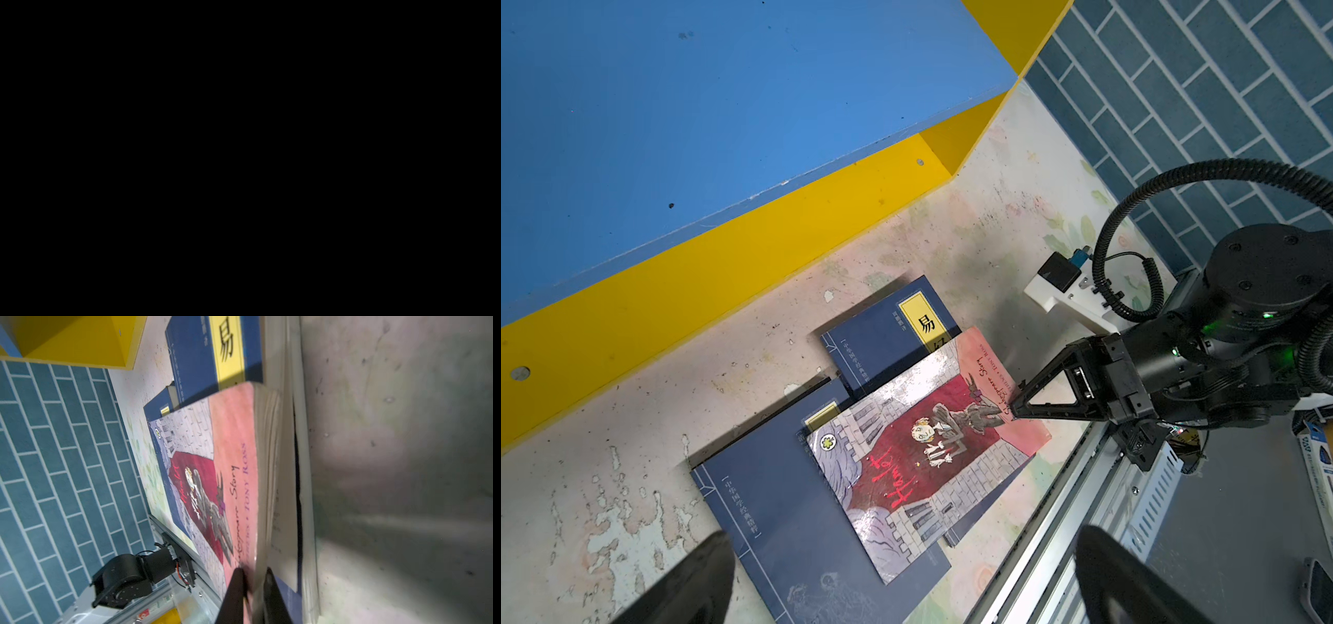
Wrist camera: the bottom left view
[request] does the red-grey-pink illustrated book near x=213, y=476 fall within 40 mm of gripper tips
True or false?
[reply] False.
